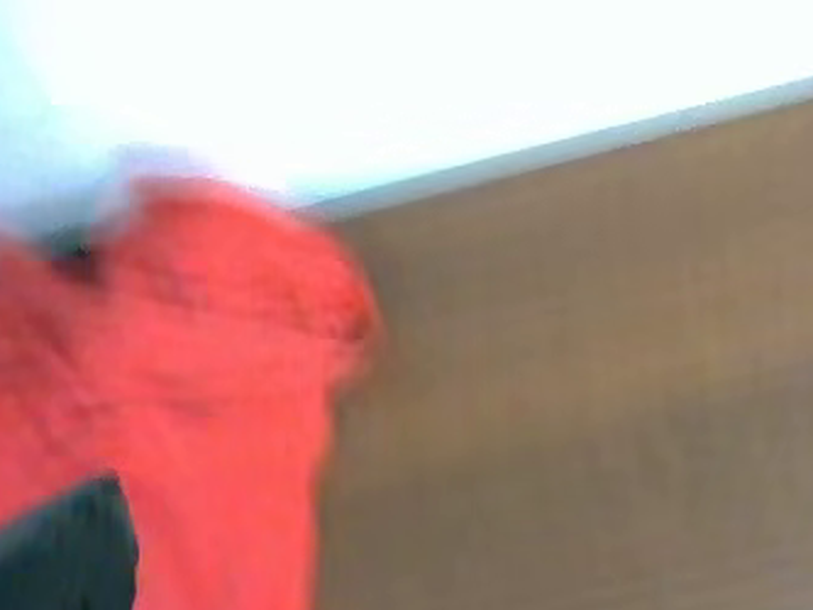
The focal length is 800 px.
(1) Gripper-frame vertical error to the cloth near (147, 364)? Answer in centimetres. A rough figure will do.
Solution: 14 centimeters down.
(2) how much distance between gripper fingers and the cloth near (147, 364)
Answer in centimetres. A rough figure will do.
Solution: Roughly 31 centimeters.
